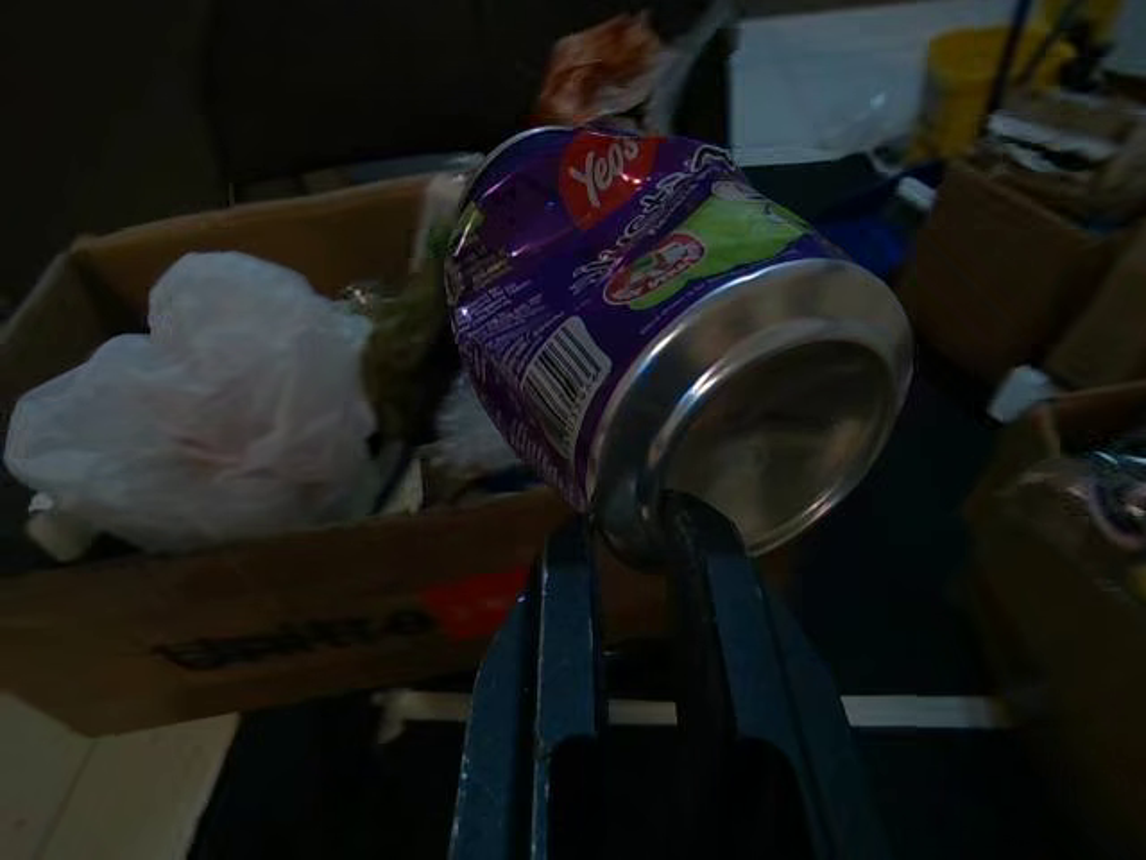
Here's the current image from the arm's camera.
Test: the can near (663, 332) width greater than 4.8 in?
No.
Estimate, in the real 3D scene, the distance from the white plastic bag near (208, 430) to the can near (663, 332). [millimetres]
285 mm.
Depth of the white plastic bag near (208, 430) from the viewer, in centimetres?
32.8 cm.
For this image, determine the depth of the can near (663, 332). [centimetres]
10.3 cm.
